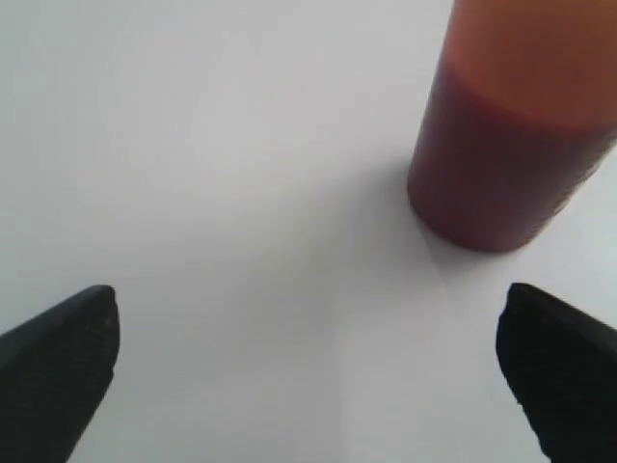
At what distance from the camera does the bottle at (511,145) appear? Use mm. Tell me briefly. The camera is separated from the bottle at (511,145) by 160 mm.
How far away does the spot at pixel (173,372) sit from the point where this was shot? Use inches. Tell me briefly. From the viewpoint of this photo, the spot at pixel (173,372) is 8 in away.
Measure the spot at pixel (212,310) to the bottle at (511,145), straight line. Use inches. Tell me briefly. Straight-line distance, the spot at pixel (212,310) to the bottle at (511,145): 6 in.
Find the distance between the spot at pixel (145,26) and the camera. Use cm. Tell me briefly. From the viewpoint of this photo, the spot at pixel (145,26) is 32 cm away.
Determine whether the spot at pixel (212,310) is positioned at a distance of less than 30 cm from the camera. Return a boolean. true
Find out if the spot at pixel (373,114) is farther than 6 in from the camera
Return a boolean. true
